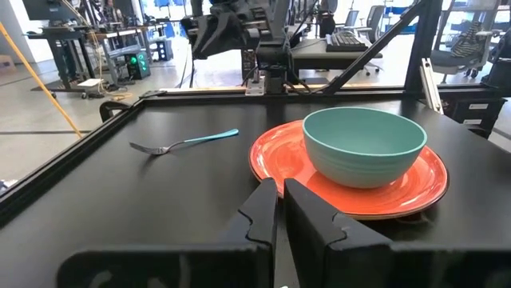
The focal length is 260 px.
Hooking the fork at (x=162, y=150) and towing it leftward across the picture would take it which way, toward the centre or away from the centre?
away from the centre

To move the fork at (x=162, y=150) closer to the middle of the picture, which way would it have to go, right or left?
right

